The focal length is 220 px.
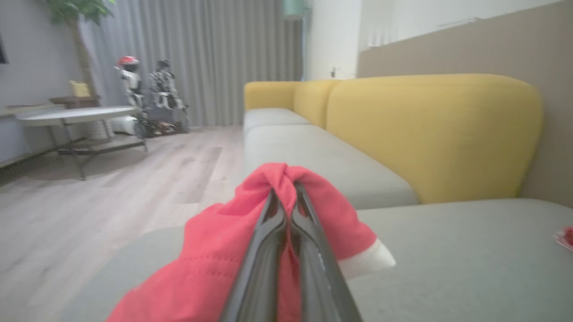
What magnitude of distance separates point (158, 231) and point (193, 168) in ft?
4.675

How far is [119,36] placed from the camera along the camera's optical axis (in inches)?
120.47

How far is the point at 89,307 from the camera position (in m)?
0.287

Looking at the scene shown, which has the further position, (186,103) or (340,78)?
(186,103)

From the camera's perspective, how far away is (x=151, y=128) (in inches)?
113.20

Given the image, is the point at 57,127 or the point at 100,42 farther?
the point at 100,42

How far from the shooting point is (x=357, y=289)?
0.967ft

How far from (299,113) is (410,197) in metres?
1.923

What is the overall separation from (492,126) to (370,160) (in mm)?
403

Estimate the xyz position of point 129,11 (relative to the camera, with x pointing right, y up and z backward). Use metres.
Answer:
(-2.243, 2.279, -2.978)

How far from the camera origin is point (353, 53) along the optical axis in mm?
1830

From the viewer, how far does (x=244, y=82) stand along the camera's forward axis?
3541 millimetres

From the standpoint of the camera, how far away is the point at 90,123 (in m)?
2.591

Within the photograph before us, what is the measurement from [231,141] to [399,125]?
2.116 meters

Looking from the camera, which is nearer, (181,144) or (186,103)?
(181,144)

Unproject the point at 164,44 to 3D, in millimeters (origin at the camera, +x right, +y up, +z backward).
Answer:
(-1817, 1895, -3189)

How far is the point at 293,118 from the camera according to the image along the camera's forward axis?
2000 millimetres

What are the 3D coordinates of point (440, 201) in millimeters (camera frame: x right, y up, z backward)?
(487, -97, -677)

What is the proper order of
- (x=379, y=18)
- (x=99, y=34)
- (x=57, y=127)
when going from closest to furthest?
1. (x=379, y=18)
2. (x=57, y=127)
3. (x=99, y=34)

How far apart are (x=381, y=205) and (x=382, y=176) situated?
12.5 centimetres

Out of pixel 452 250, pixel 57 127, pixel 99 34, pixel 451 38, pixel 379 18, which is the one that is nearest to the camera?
pixel 452 250

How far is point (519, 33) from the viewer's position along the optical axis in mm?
665

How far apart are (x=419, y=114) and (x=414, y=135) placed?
7.1 cm
